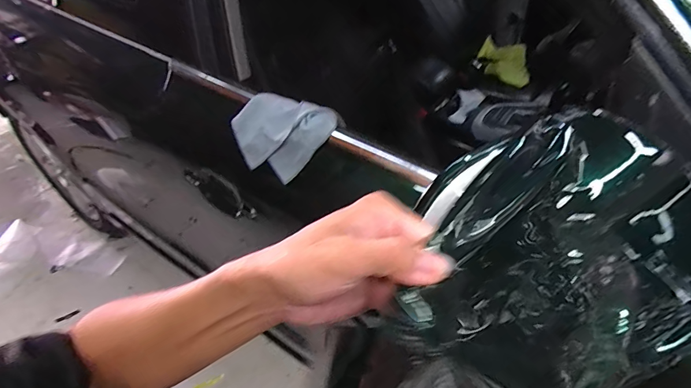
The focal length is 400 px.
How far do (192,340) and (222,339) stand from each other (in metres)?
0.022

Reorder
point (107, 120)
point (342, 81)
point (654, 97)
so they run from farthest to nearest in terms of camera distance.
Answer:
point (107, 120) → point (342, 81) → point (654, 97)

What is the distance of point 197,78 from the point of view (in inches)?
30.74

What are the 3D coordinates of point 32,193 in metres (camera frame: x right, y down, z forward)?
(-1.641, -0.005, 2.076)

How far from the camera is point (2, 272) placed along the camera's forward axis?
1779 millimetres

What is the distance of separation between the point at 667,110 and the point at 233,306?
0.456 metres

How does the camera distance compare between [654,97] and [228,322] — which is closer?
[228,322]

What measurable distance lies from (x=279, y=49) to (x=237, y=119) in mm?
608

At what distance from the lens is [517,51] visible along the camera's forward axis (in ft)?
5.609

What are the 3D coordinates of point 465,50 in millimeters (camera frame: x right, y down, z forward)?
(607, -724, 1999)

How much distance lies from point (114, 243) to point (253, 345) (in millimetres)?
953

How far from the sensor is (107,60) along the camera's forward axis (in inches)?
45.76

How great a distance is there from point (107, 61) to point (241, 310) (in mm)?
1198

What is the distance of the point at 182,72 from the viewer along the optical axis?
79.8 centimetres

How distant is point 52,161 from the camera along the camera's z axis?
1708 mm

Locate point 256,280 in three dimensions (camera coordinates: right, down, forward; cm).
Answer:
(-5.3, 5.1, 23.6)

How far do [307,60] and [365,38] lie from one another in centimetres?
62.5

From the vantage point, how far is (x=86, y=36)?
41.25 inches

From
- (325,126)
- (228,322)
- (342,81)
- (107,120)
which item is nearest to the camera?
(228,322)

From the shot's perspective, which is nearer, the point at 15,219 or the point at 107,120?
the point at 107,120

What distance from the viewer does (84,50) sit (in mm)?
1133

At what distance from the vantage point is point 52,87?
149.9cm
